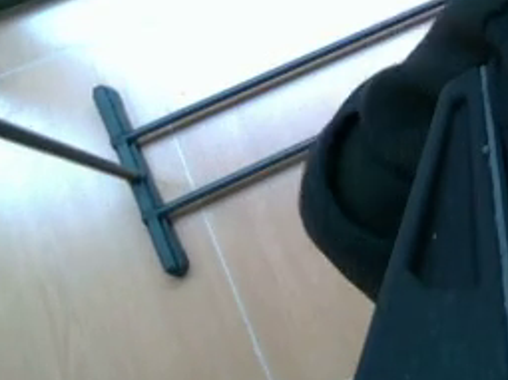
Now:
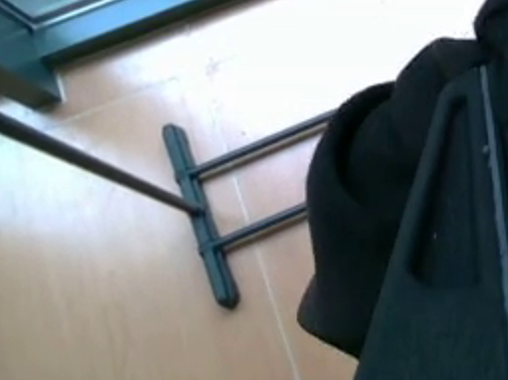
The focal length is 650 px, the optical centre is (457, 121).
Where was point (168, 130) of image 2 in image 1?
[99, 92]
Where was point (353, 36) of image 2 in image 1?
out of view
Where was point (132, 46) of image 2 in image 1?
[50, 0]
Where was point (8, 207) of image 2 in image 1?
out of view
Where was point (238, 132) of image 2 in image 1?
[176, 92]
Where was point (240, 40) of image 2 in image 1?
out of view
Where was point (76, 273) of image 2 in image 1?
[6, 248]
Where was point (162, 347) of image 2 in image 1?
[107, 320]
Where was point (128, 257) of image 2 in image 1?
[63, 229]
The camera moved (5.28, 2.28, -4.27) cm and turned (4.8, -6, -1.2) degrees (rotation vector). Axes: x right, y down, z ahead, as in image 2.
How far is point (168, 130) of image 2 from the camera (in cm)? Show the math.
In image 1: (99, 92)
Lens distortion: too large to triangulate
Depth ≈ 175.6 cm
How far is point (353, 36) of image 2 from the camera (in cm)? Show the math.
In image 1: out of view, so can't triangulate
Depth ≈ 185.7 cm
